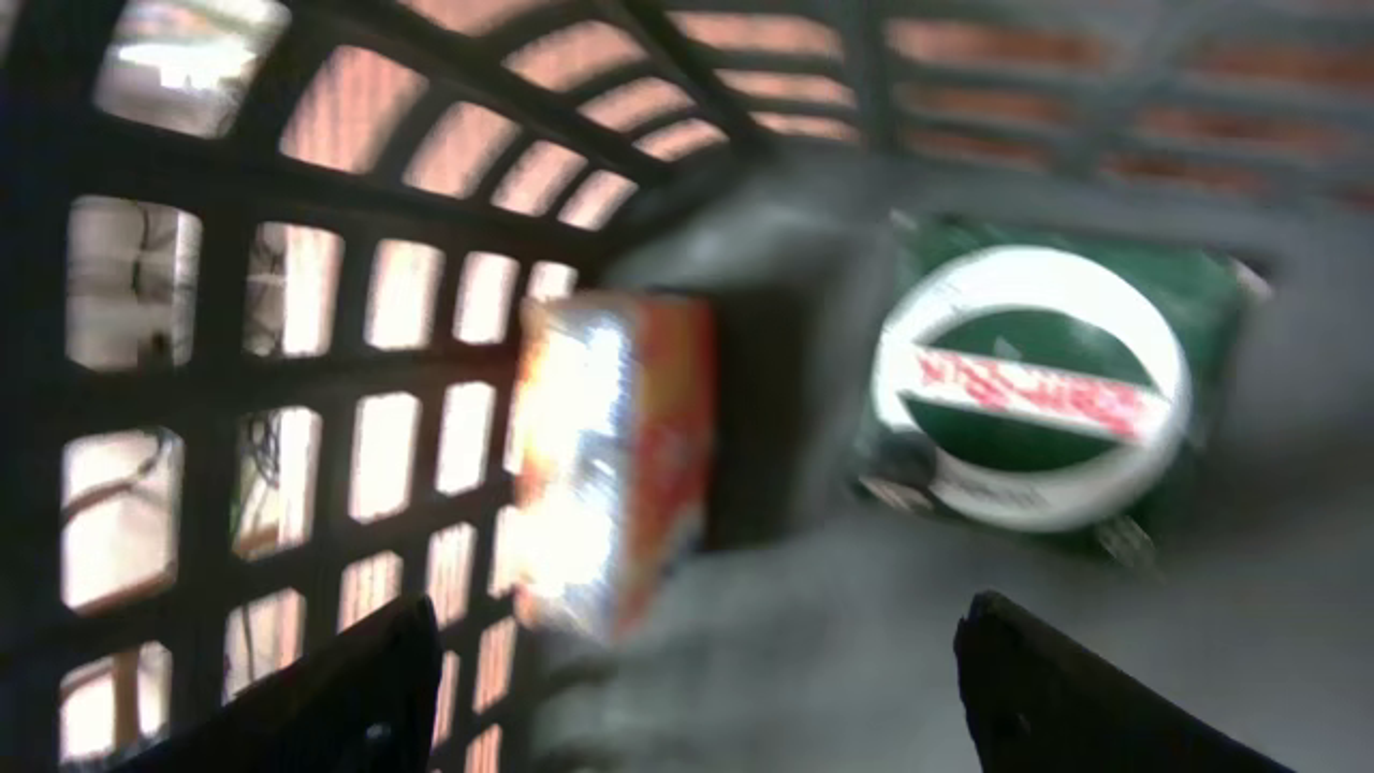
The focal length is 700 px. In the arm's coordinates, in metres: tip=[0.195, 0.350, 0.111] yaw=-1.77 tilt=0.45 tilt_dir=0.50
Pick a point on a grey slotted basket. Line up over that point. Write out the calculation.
Grey slotted basket: at (984, 108)
Where the gripper would land: (792, 482)
Error right in the image ≈ 0.038 m
Error up in the image ≈ 0.078 m
Image right, in the arm's axes = (cos(yaw), sin(yaw)) = (cos(-1.77), sin(-1.77)) = (-0.198, -0.980)
Image up, in the arm's axes = (-sin(yaw), cos(yaw)) = (0.980, -0.198)
Move = error right · image right + error up · image up = 0.038 · (-0.198, -0.980) + 0.078 · (0.980, -0.198) = (0.069, -0.053) m
New position = tip + move = (0.195, 0.350) + (0.069, -0.053) = (0.264, 0.297) m
Distance to move = √(0.069² + (-0.053)²) = 0.087 m
Lined up already (within 0.02 m)? 0.087 ≥ 0.02, so no
